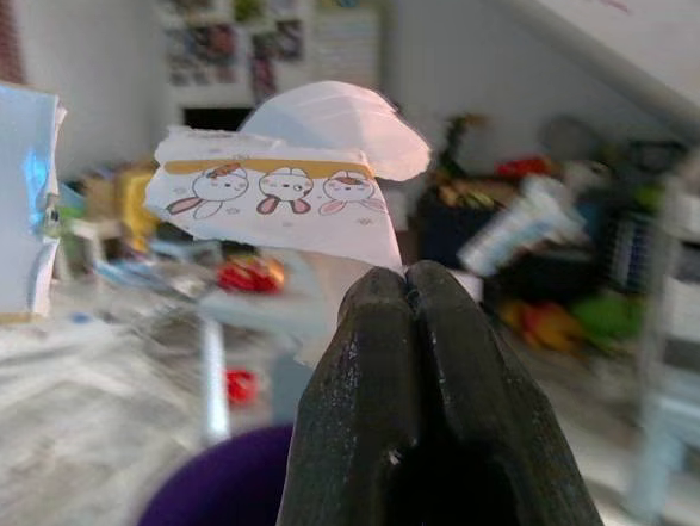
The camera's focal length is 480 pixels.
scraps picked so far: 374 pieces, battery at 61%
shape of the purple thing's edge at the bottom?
curved, like a round rim
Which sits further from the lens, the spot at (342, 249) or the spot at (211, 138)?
The spot at (211, 138)
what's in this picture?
A dark gripper holds a torn piece of white paper with cartoon bunny faces on it, with a blurry, cluttered room behind.
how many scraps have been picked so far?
374 pieces have been picked so far.
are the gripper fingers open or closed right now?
closed on the paper
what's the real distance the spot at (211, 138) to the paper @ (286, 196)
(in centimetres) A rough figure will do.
4 cm
